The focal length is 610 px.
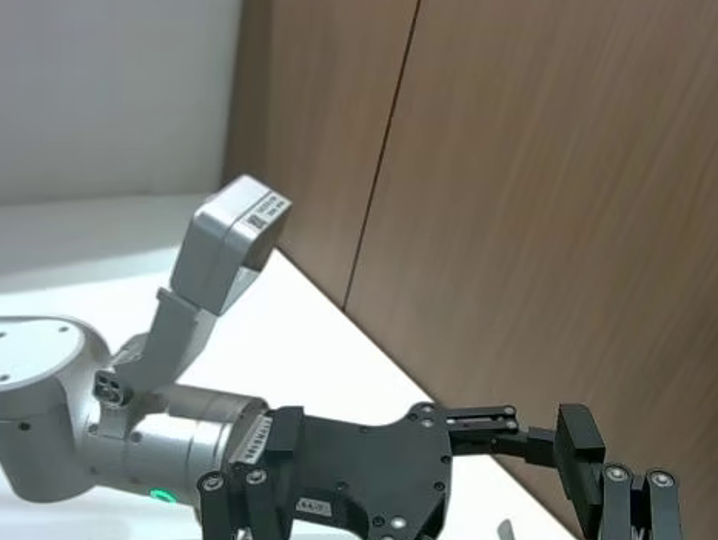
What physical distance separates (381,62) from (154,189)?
0.472 m

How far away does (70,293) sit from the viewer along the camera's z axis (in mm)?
712

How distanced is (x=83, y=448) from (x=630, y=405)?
16.10 inches

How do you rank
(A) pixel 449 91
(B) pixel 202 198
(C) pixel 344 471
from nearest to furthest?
(C) pixel 344 471 → (A) pixel 449 91 → (B) pixel 202 198

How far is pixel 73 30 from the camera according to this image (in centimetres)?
79.6

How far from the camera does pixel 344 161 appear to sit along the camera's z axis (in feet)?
2.471

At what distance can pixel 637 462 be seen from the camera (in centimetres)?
49.0

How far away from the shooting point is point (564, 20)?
0.490 m

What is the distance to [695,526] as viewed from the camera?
0.456 metres

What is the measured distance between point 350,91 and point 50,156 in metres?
0.442

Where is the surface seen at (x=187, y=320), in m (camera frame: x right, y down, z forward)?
(-0.068, 0.020, 0.243)

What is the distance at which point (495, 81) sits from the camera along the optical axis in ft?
1.822

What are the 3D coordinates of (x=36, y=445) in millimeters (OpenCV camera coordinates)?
(-157, 85, 299)

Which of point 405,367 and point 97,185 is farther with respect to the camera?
point 97,185

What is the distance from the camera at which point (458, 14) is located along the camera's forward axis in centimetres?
57.9

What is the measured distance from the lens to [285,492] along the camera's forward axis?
0.149 metres

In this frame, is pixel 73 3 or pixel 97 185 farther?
pixel 97 185

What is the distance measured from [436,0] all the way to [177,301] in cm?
47.7

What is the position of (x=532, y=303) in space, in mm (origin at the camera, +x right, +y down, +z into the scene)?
(162, 31, 555)

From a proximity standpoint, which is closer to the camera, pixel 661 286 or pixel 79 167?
pixel 661 286

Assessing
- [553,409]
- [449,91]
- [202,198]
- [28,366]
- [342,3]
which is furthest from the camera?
[202,198]

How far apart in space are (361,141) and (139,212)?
0.385 metres

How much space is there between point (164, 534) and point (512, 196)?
411mm
